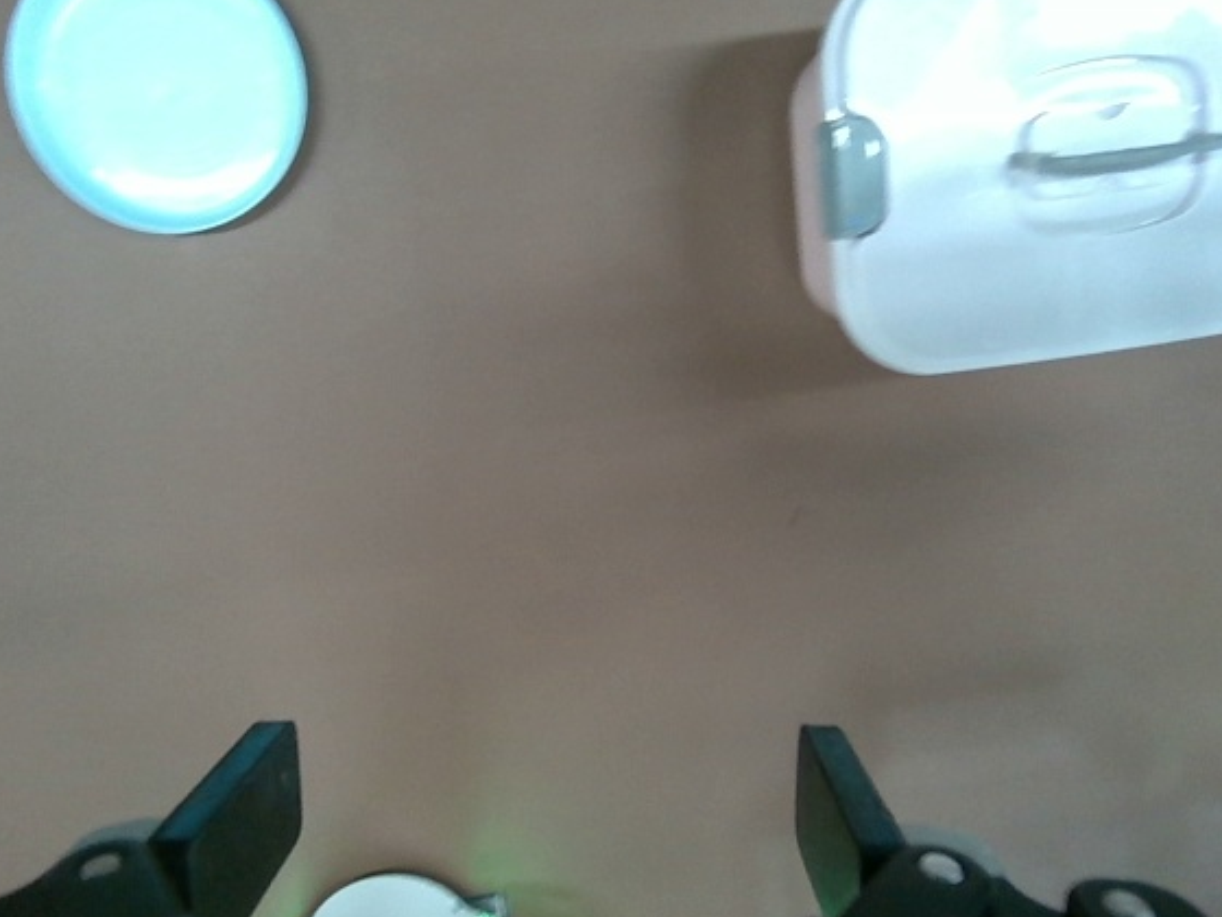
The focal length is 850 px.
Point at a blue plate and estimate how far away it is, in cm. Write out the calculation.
Location: (153, 60)
Opposite edges: (7, 81), (304, 81)
Span in pixels = 304 − 7 = 297 px
True span ≈ 18.6 cm
Distance = focal length × true span / span in pixels = 850 × 18.6 / 297 = 53.2 cm
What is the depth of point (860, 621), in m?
0.710
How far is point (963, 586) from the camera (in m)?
0.712
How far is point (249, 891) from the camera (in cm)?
13.3
